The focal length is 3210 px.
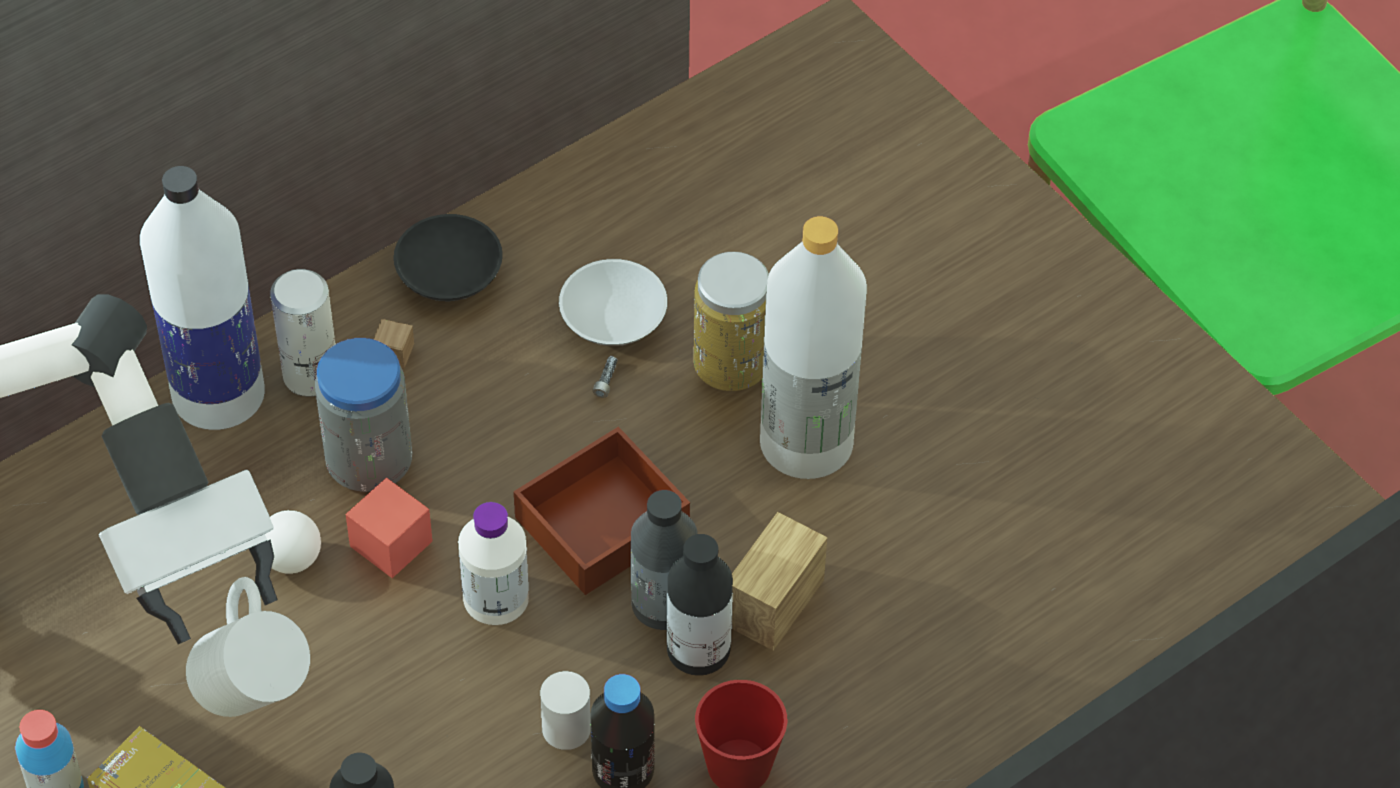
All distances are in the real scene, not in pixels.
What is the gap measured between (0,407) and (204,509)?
0.79 meters

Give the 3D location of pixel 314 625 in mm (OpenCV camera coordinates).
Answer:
(-347, 208, 2894)

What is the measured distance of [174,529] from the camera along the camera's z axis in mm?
2679

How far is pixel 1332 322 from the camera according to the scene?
3.41 meters

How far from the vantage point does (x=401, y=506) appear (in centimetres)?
290.8

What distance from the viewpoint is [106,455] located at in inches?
118.22

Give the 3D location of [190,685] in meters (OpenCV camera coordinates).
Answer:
(-0.430, 0.246, 2.715)

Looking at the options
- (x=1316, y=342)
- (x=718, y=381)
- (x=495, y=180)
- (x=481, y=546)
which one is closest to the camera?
(x=481, y=546)

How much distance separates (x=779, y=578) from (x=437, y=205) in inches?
38.27

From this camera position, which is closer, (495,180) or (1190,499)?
(1190,499)

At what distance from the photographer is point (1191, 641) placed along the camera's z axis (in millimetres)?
2478

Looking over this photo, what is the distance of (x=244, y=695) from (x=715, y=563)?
418 millimetres

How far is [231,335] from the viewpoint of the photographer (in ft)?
9.59

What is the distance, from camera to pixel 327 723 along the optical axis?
283.3cm

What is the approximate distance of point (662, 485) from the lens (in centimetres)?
295.1

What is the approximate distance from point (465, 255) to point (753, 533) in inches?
16.81

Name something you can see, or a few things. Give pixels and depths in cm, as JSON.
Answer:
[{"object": "bottle", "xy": [622, 735], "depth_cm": 271.7}, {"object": "cup", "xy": [740, 732], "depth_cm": 281.7}]
